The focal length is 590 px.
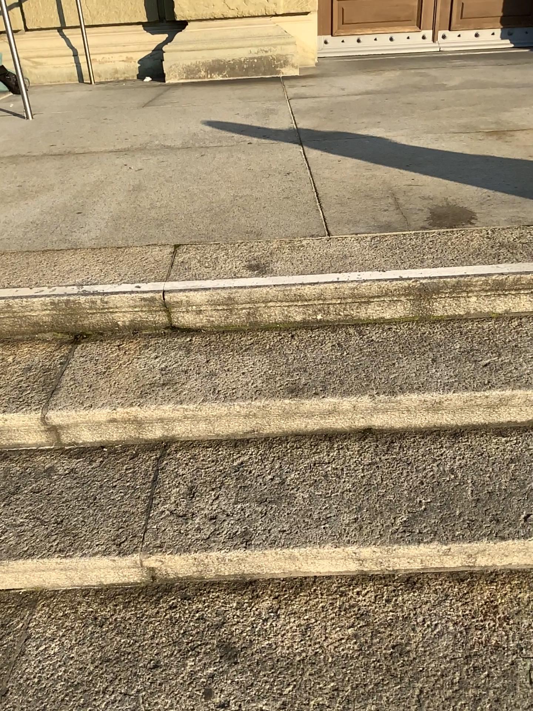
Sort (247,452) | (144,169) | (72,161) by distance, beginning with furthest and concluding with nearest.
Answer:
(72,161)
(144,169)
(247,452)

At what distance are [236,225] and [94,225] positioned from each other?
19.7 inches

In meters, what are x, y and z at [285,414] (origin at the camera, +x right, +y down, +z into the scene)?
(0.05, 0.16, 1.39)

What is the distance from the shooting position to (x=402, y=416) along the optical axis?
1.38 metres

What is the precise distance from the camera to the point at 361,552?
3.83ft

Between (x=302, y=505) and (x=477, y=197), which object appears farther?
(x=477, y=197)

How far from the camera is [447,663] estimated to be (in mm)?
1090

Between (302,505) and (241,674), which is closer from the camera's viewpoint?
(241,674)

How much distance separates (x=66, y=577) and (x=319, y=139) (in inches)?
99.3

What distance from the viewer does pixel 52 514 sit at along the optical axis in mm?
1271

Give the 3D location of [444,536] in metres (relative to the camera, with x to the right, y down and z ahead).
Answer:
(0.36, 0.37, 1.17)

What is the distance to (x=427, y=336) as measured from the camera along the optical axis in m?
1.57

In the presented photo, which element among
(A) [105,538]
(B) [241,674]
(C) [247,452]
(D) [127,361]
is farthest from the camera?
(D) [127,361]

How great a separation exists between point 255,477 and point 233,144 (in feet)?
7.18

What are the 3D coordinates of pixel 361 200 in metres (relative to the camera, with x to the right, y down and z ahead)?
(0.35, -0.54, 2.15)

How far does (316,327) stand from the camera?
5.33 feet

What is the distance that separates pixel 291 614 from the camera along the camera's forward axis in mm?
1191

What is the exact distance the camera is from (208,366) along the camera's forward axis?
4.89ft

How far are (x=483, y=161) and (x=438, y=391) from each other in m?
1.61

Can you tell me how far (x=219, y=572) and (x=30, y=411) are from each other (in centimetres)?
58

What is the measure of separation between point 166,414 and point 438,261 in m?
0.85

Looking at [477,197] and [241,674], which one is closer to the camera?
[241,674]

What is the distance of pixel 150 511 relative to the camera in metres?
1.27
